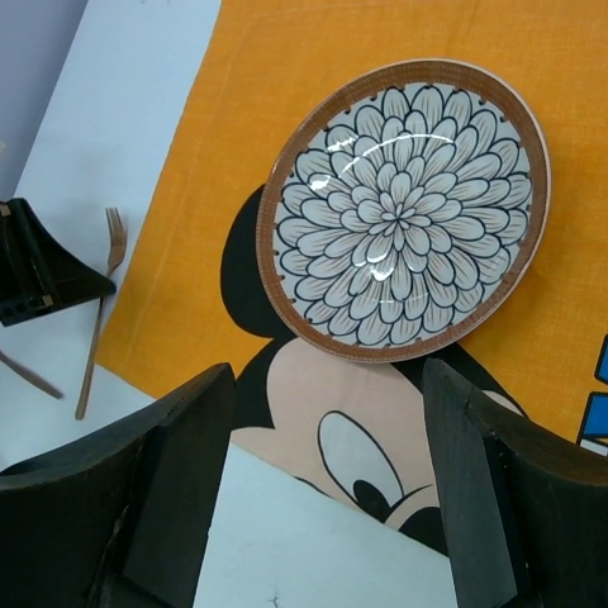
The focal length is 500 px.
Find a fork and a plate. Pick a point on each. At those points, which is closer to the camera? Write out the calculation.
Fork: at (113, 221), depth: about 52.1 cm
Plate: at (403, 209), depth: about 34.6 cm
Comparison: 34.6 < 52.1
Closer to the camera: plate
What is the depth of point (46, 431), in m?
0.505
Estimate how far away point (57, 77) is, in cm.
67.4
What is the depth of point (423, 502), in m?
0.303
